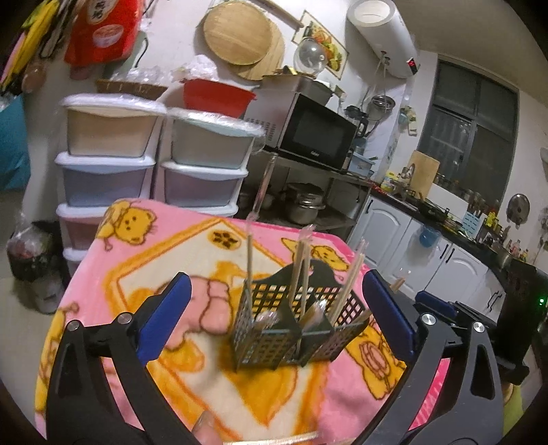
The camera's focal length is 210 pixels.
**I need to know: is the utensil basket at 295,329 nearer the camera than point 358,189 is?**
yes

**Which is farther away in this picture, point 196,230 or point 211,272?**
point 196,230

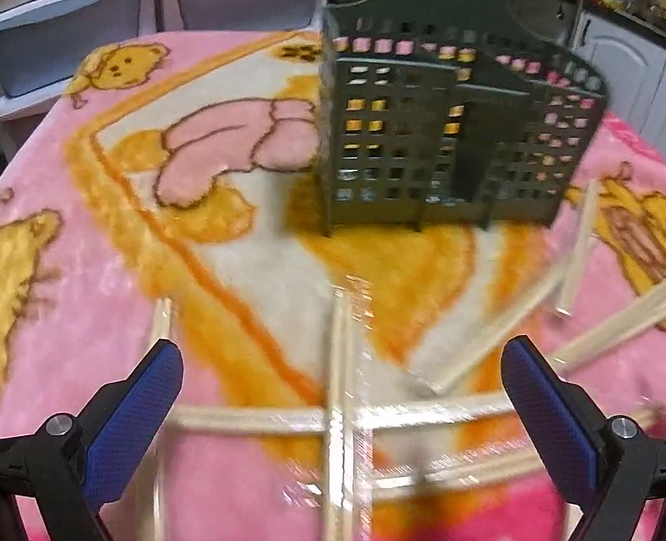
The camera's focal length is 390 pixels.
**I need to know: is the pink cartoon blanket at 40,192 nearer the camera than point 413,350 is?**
no

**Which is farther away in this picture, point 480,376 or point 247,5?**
point 247,5

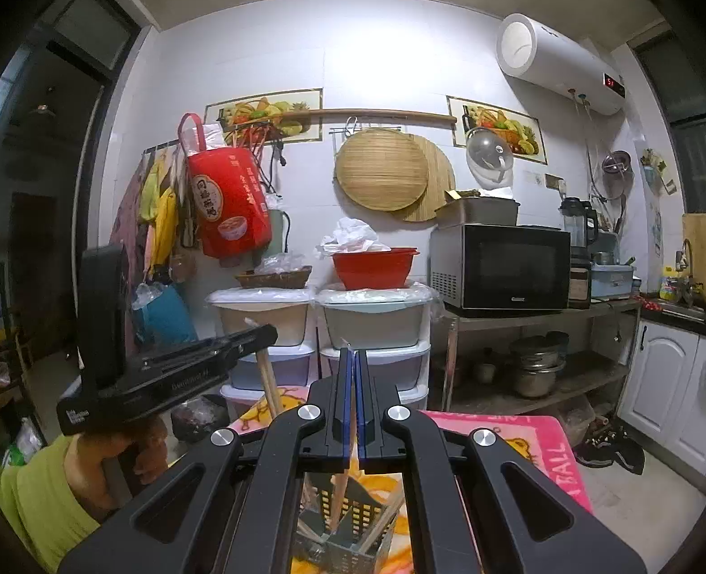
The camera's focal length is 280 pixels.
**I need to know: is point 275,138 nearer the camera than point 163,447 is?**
no

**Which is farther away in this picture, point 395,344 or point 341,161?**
point 341,161

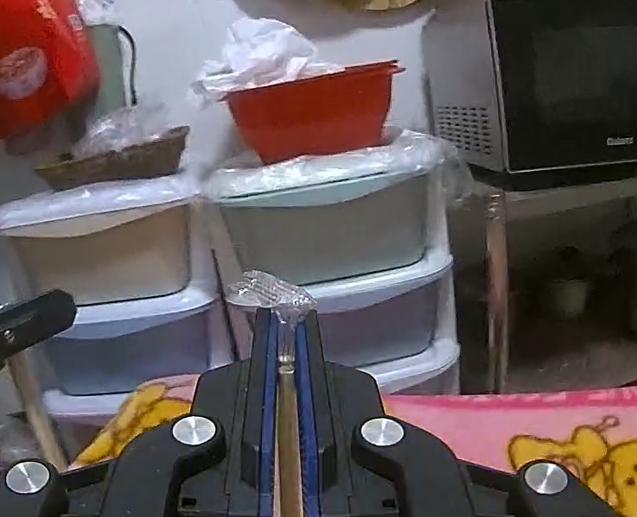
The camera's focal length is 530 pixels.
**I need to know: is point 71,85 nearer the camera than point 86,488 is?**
no

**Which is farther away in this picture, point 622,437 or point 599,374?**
point 599,374

